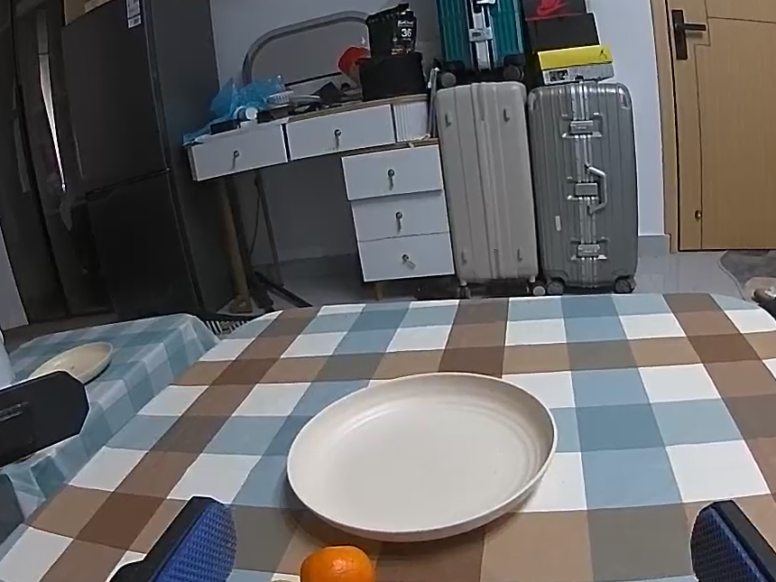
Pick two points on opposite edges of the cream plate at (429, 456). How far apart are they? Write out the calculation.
True span ≈ 20.2 cm
Opposite edges: (289, 480), (555, 435)
Span in the image = √((555 - 289)² + (480 - 435)²) = 270 px
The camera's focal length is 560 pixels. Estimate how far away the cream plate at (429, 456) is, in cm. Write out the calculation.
Depth = focal length × true span / span in the image = 560 × 20.2 / 270 = 41.9 cm
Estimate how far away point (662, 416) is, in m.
0.45
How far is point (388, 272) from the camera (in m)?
2.16
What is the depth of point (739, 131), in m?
2.16
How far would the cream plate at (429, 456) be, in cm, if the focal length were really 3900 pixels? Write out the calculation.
Depth = focal length × true span / span in the image = 3900 × 20.2 / 270 = 291.8 cm
